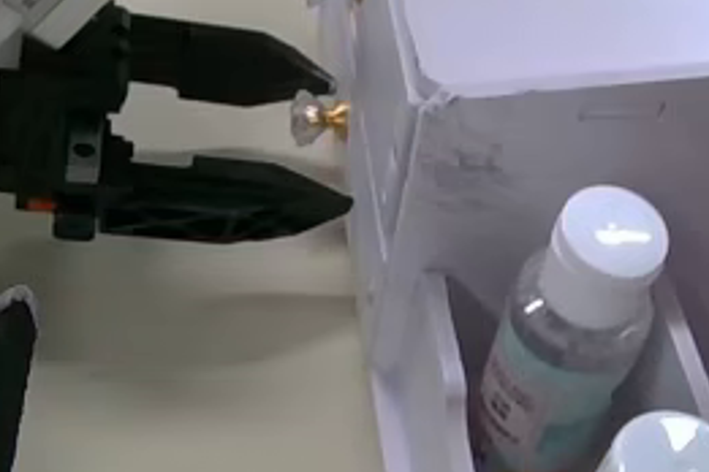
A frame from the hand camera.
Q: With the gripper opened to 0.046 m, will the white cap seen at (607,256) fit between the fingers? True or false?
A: True.
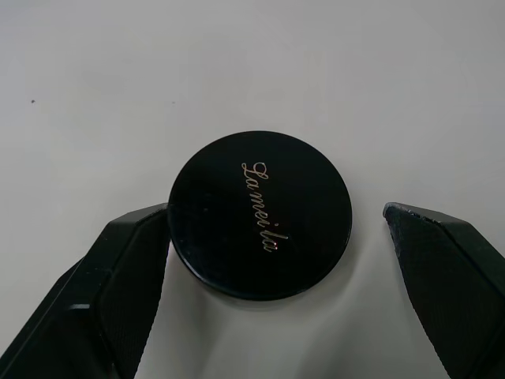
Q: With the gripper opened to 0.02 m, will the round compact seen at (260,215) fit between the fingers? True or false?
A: False.
